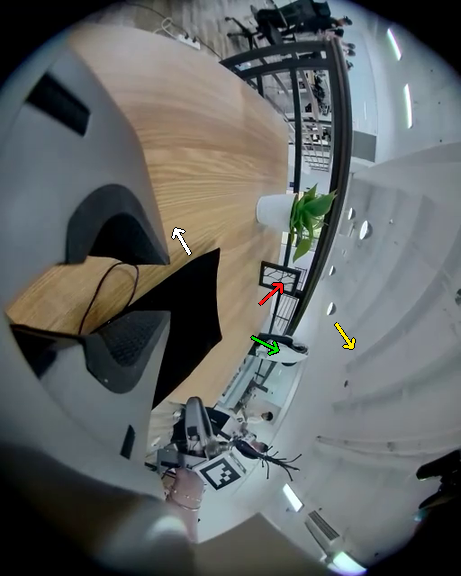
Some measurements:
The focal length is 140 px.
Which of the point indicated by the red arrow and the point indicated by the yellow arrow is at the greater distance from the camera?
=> The point indicated by the yellow arrow
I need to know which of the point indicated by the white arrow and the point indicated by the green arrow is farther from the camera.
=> The point indicated by the green arrow
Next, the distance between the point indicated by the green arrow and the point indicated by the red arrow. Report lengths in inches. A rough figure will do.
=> Roughly 26 inches
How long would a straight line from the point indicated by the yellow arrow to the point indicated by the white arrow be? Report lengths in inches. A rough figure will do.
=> Roughly 236 inches
